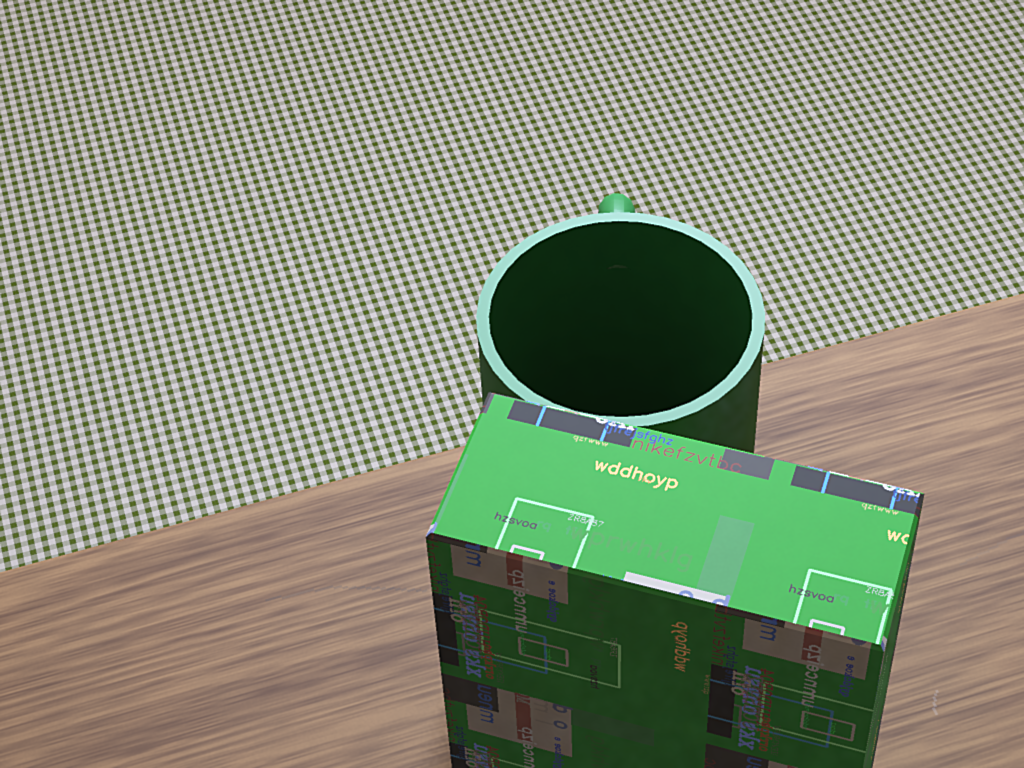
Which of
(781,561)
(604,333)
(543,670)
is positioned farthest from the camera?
(604,333)

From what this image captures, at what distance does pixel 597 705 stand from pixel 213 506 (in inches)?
41.99

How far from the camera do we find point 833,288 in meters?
1.561

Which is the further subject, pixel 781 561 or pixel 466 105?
pixel 466 105

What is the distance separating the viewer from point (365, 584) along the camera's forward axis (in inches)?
22.98

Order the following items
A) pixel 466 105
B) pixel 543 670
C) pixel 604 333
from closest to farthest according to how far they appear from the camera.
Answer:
pixel 543 670, pixel 604 333, pixel 466 105

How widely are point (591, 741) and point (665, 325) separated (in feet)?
0.521

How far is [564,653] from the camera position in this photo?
0.398m

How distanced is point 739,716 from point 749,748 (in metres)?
0.011

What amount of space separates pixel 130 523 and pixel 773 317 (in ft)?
1.597

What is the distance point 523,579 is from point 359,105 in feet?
4.452

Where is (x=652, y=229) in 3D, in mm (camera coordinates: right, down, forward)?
(35, -39, 525)

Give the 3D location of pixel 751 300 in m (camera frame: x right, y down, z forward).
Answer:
(0.058, -0.020, 0.506)

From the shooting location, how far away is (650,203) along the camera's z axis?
1.625m

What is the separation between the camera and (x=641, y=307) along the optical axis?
0.548 m

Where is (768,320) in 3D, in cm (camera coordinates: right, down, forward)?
(18.8, -4.7, 154.3)

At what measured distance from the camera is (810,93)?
169.9cm

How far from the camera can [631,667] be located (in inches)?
15.51

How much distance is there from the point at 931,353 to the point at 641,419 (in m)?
0.176

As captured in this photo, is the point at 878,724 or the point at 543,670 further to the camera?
the point at 878,724

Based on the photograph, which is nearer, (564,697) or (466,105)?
(564,697)

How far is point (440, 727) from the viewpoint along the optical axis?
553mm

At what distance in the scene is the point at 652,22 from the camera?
1.762m
